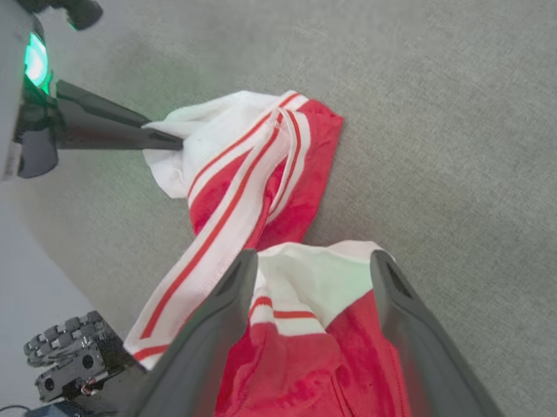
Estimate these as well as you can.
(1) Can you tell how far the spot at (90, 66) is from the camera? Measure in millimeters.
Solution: 292
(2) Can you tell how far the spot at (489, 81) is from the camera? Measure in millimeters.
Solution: 182
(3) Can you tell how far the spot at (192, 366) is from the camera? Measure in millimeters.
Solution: 65
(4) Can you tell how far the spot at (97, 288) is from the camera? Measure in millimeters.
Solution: 269
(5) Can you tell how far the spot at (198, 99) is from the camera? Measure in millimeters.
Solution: 244
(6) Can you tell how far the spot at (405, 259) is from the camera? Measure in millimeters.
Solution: 179
